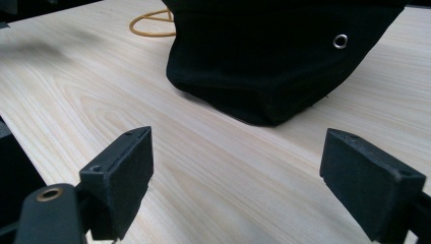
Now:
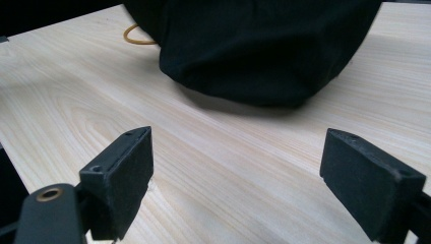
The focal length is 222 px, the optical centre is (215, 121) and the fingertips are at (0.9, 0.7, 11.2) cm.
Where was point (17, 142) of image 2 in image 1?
[28, 130]
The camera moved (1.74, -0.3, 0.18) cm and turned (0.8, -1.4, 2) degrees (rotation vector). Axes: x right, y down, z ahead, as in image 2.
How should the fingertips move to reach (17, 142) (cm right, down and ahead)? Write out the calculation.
Same point in image 1: (28, 130)
Lens distortion: small
With the camera's turn undone = (28, 130) rotated by (-0.8, 1.4, -2) degrees = (37, 139)
Shift in x = 37 - 17 = 20 px
Pixels from centre = 37 - 215 = -178 px
Depth = (focal length * move right - pixels from centre * move ahead) / shift = (222 * 1.74 - (-178) * 0.18) / 20 = (386.28 - (-32.04)) / 20 = 418.32 / 20 = 20.9 cm
Right of the camera: about -18.8 cm
Down from the camera: about 2.0 cm
From the fingertips = (right, down, depth) - fingertips = (-18.8, 2.0, 20.9) - (0.9, 0.7, 11.2) = (-19.7, 1.3, 9.7) cm
Between the fingers? no
